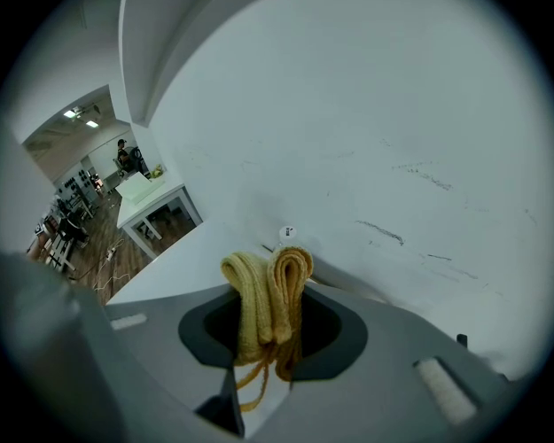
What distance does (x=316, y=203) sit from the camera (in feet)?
0.744

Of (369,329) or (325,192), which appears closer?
(369,329)

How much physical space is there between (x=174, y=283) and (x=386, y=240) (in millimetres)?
304

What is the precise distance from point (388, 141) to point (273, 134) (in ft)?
0.551

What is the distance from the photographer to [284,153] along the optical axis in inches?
8.23

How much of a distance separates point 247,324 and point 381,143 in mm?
206

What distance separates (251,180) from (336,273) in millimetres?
305

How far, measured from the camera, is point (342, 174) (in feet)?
0.554

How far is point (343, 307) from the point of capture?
63mm

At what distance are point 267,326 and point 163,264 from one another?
0.178 metres

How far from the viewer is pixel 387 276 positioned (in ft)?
0.668

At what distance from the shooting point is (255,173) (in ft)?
0.934

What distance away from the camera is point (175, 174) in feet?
3.237

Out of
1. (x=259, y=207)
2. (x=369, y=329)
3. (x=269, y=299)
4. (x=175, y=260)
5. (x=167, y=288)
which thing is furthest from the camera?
(x=259, y=207)

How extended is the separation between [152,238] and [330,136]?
95.42 inches

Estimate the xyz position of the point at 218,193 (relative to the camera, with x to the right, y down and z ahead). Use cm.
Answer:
(-23.2, -11.0, 49.9)

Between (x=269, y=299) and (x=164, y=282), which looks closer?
(x=269, y=299)

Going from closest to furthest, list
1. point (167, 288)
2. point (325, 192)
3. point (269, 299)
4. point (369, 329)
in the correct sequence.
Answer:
1. point (369, 329)
2. point (269, 299)
3. point (167, 288)
4. point (325, 192)

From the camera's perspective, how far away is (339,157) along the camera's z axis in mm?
157

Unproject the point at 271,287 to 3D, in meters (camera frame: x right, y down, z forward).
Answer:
(-0.003, 0.040, 0.077)

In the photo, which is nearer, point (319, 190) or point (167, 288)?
point (167, 288)

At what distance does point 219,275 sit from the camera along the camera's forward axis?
5.66 inches

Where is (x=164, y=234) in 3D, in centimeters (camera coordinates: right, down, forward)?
(-163.4, 19.7, 160.6)
